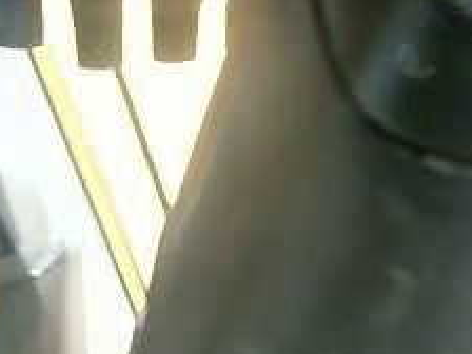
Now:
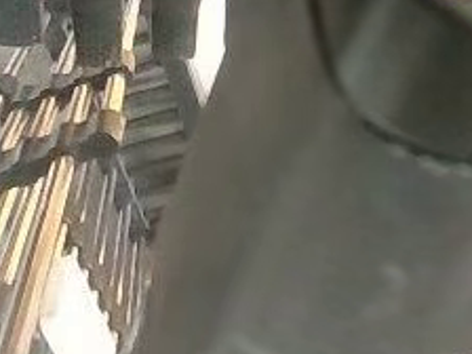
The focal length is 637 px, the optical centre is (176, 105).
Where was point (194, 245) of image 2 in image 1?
on the gripper
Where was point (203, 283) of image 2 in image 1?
on the gripper
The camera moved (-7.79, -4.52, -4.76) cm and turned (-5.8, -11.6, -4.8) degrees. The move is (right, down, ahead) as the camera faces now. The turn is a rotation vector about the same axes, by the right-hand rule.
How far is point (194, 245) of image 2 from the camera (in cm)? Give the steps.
In image 1: it moves with the camera, so can't triangulate
Depth ≈ 6.6 cm
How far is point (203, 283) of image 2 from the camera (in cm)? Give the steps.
In image 1: it moves with the camera, so can't triangulate
Depth ≈ 6.5 cm
